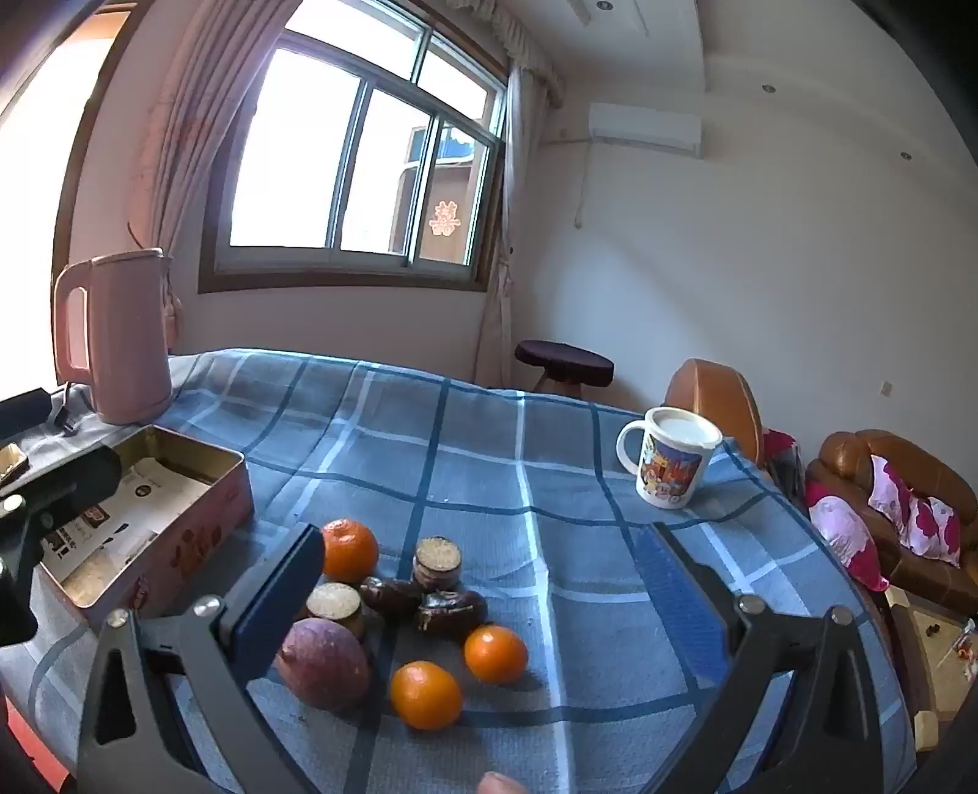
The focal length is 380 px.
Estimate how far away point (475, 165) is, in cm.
206.1
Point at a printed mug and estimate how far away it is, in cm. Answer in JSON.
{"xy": [680, 442], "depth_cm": 35.3}
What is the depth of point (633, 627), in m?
0.229
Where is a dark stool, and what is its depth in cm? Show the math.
Position in the image: (568, 367)
Opposite edges: (526, 363), (612, 377)
Size in the image = sqrt((612 - 526)^2 + (377 - 363)^2) = 87 px
Actual size ≈ 51.4 cm
Distance from the camera = focal length * actual size / size in the image = 380 * 51.4 / 87 = 224.5 cm
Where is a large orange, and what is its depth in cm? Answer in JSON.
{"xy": [426, 695], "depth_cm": 14.2}
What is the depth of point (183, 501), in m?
0.254
